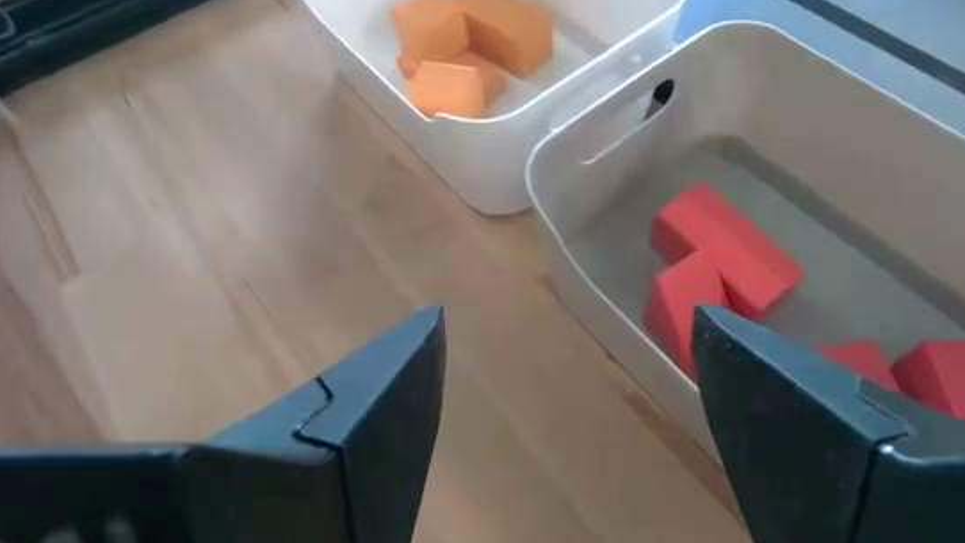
(1) Give me the in-plane correction for aiming the gripper at the red block @ (958, 372). Use a full sentence.
Solution: In the plane normal to the approach direction, the tool must move to align with the red block @ (958, 372) by 15.4 cm right and 7.0 cm down.
(2) What's the sideways correction so the jaws line up with the red cube @ (700, 221)? Use a full sentence.
Solution: Taken left-right from the claw, the red cube @ (700, 221) is located 7.0 cm right.
(3) how much further does the gripper need to advance to be level with the red block @ (958, 372)
Use a full sentence.
Solution: The fingertips would draw level with the red block @ (958, 372) after a forward move of 8.7 cm.
